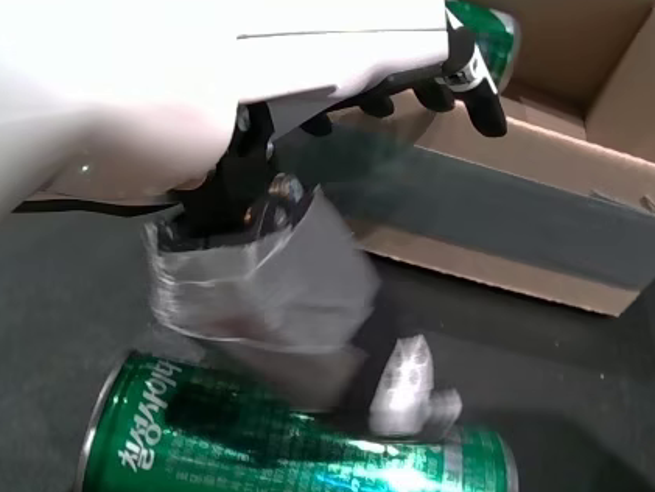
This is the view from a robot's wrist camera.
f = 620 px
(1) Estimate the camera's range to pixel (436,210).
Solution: About 28.5 cm.
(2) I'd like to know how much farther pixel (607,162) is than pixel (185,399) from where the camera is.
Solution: About 5.5 cm.
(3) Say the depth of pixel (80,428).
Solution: About 23.2 cm.
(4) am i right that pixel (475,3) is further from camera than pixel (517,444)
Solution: Yep.
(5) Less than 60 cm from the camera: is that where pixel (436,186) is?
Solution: Yep.
